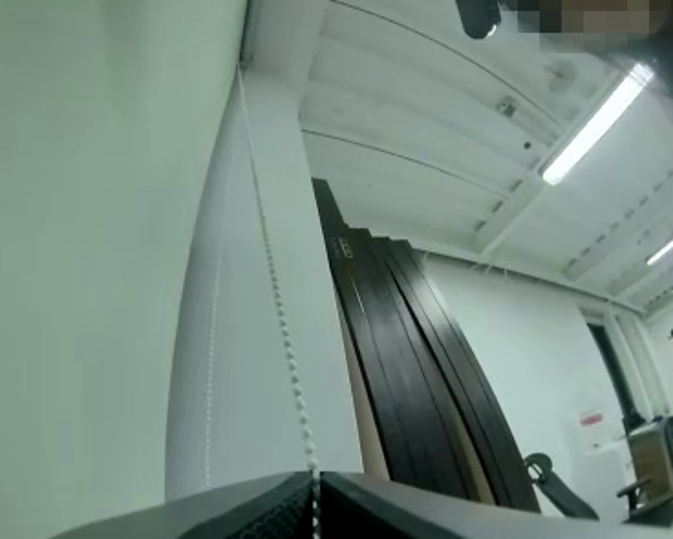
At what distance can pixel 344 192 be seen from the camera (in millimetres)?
2054

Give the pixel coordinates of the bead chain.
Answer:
[275,287]

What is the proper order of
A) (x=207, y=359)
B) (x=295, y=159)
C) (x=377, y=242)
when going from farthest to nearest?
(x=377, y=242)
(x=295, y=159)
(x=207, y=359)

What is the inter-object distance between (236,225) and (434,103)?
1728 mm

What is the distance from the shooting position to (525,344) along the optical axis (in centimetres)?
238.5

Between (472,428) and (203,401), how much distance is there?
56.1 cm

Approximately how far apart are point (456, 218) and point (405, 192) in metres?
0.61

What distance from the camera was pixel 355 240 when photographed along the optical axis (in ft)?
2.56

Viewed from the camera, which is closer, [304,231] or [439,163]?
[304,231]

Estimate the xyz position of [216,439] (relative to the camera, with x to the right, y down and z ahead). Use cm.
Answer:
(-11.4, 15.8, 21.3)

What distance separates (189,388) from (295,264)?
0.22 m

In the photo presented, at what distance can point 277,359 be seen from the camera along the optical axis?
291 mm

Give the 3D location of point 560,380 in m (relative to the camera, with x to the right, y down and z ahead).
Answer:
(2.339, 1.012, 2.280)

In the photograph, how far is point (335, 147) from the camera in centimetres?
177.8

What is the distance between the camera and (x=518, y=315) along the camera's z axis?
8.569ft

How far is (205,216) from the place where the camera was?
0.40 metres

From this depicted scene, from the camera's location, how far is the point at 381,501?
0.208 ft

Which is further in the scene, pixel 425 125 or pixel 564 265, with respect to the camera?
pixel 564 265
